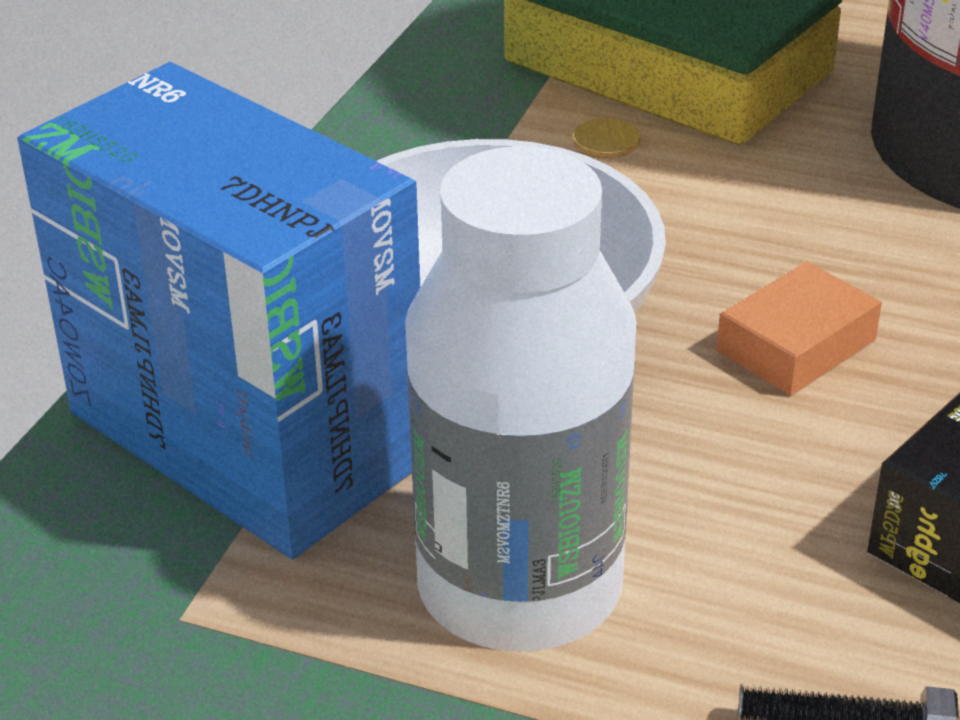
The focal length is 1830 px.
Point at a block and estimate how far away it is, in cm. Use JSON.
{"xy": [798, 327], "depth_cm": 45.0}
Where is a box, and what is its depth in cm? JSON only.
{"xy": [230, 298], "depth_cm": 37.0}
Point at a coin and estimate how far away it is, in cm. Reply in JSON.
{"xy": [606, 137], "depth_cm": 54.2}
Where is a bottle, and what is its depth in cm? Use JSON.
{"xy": [520, 405], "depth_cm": 34.3}
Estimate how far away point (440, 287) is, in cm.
34.7
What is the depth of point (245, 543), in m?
0.41
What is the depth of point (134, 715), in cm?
37.3
